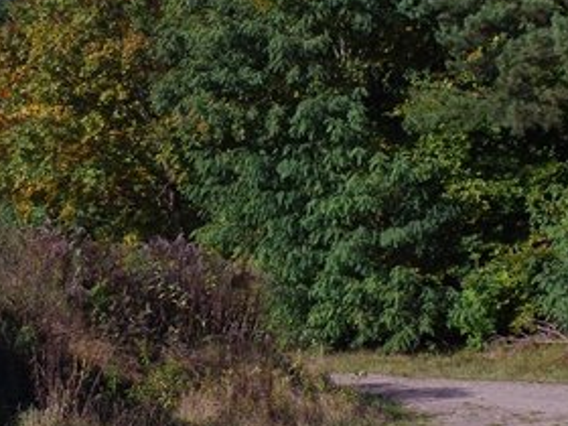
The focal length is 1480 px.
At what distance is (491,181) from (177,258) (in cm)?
979

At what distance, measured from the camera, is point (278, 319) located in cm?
1699

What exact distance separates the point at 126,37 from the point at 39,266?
17.9 metres

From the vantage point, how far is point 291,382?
12.7 meters

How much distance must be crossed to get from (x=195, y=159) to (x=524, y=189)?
5801 millimetres

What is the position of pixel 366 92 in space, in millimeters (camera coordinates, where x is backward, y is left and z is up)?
(-23343, -1287, 1903)

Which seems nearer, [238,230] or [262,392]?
[262,392]

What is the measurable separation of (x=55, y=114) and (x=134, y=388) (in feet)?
59.1

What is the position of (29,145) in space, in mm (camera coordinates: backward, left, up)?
(-29396, 5110, 1360)

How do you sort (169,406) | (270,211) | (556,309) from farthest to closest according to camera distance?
1. (270,211)
2. (556,309)
3. (169,406)

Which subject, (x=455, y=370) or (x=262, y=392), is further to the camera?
(x=455, y=370)

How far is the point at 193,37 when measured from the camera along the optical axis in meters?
24.9

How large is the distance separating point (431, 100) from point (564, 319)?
13.1 feet

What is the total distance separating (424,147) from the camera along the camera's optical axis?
74.9ft

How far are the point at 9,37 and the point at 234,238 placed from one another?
11417 millimetres

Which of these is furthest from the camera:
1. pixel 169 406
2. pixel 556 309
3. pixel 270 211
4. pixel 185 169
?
pixel 185 169

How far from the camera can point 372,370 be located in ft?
66.6

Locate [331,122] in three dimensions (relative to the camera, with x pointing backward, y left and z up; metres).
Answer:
(-22.85, -0.73, 1.39)

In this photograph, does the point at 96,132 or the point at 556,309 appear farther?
the point at 96,132

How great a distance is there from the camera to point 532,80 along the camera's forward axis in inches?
805

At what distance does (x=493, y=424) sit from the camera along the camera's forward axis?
13.1m

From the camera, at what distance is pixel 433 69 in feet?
79.3

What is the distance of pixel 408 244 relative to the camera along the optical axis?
22405mm
